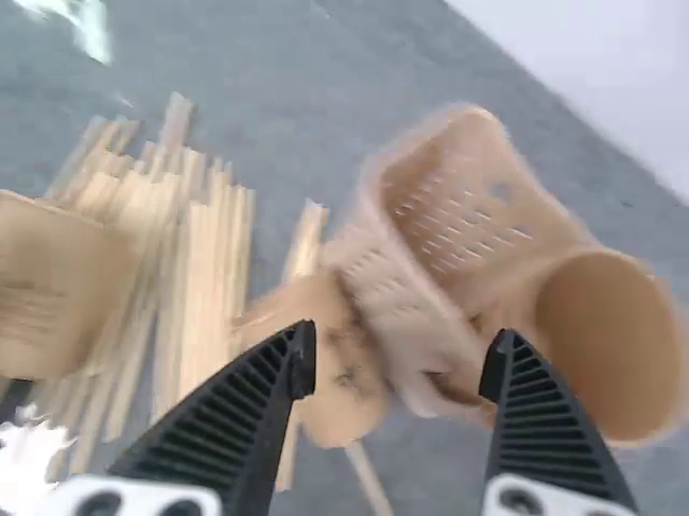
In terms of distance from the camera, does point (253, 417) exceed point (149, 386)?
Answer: No
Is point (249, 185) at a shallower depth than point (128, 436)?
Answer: No
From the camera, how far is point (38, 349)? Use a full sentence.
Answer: The camera sees point (38, 349) at a depth of 0.243 m.
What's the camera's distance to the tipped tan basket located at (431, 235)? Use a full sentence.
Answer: The distance from the camera to the tipped tan basket located at (431, 235) is 0.320 m.
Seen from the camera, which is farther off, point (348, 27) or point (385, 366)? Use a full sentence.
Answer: Of point (348, 27) and point (385, 366), the more remote from the camera is point (348, 27).
